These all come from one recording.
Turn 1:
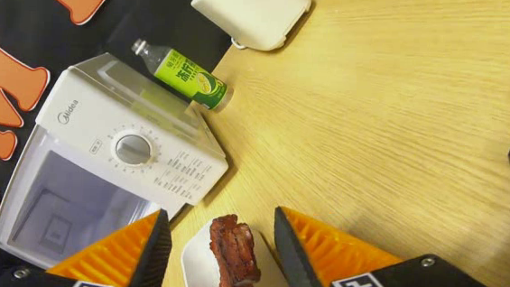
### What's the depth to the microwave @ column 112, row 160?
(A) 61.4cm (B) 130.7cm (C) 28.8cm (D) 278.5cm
C

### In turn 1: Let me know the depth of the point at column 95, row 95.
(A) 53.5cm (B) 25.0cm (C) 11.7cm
B

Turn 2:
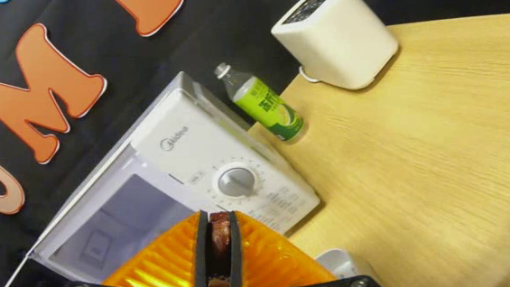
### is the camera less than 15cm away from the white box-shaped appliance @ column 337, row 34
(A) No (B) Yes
A

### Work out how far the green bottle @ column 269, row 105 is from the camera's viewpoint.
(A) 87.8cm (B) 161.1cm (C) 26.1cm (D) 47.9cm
D

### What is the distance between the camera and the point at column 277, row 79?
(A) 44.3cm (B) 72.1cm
B

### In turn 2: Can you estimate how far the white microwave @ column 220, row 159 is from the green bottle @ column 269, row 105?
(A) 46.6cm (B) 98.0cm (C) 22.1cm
C

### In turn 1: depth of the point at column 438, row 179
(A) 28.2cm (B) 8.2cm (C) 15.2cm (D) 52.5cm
C

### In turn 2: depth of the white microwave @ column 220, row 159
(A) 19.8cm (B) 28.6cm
B

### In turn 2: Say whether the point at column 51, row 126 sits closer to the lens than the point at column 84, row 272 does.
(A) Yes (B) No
B

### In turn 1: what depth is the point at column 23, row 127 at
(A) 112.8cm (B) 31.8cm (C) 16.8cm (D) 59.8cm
D

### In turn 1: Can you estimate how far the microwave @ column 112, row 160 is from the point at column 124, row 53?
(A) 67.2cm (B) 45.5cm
B

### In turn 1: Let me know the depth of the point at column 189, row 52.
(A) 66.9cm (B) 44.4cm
A

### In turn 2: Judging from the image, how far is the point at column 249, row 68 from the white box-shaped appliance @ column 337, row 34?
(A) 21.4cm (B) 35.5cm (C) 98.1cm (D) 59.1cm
B

